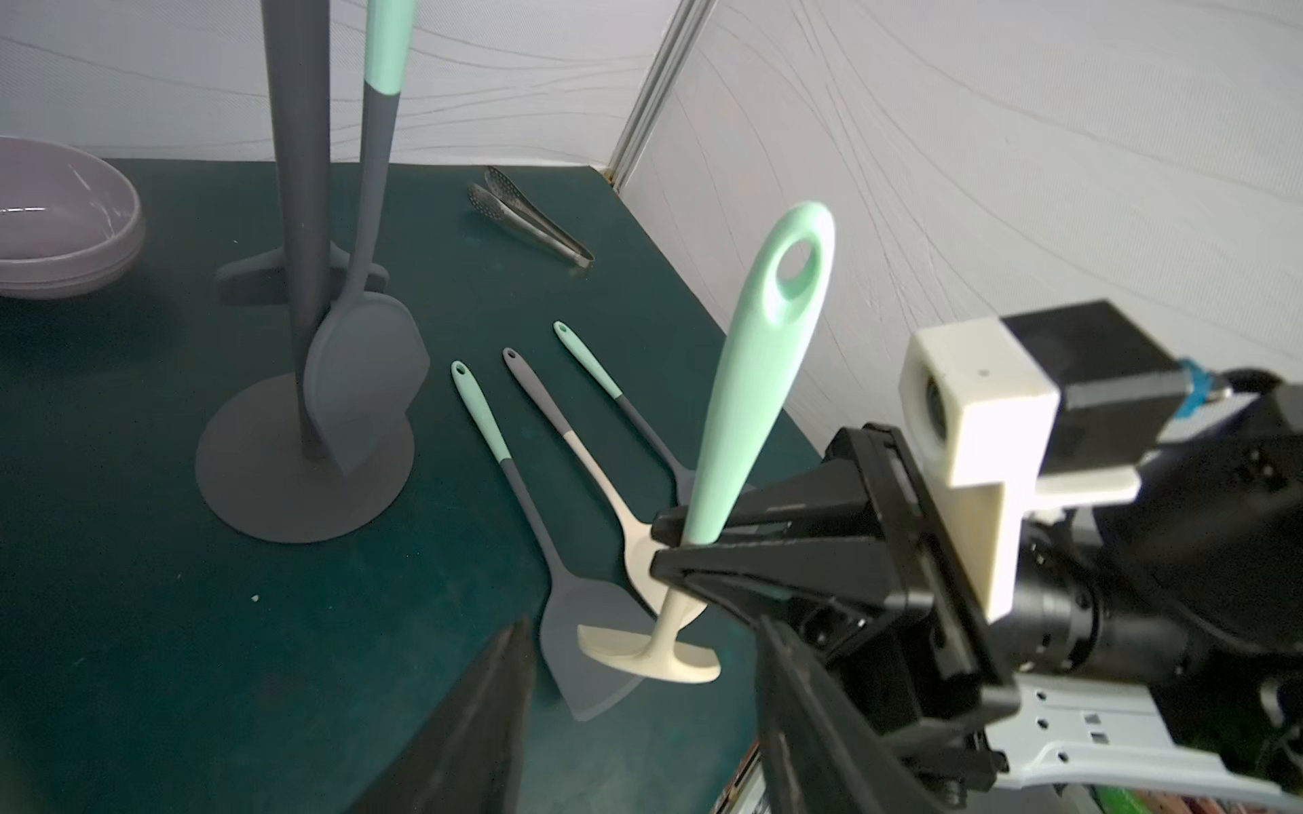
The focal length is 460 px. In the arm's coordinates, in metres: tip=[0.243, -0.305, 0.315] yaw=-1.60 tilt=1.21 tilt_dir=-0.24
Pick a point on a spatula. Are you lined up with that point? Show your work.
Spatula: pixel (757, 351)
Where the gripper would land, going straight down: (430, 748)
Error right in the picture ≈ 0.010 m
Error up in the picture ≈ 0.053 m
Picture right, in the arm's axes = (cos(yaw), sin(yaw)) = (cos(-1.60), sin(-1.60)) = (-0.029, -1.000)
Picture up, in the arm's axes = (-sin(yaw), cos(yaw)) = (1.000, -0.029)
Move = error right × picture right + error up × picture up = 0.010 × (-0.029, -1.000) + 0.053 × (1.000, -0.029) = (0.053, -0.012) m
New position = tip + move = (0.243, -0.305) + (0.053, -0.012) = (0.296, -0.317) m
Length of the move = √(0.053² + (-0.012)²) = 0.054 m
Lined up (within 0.02 m)? 0.054 ≥ 0.02, so no
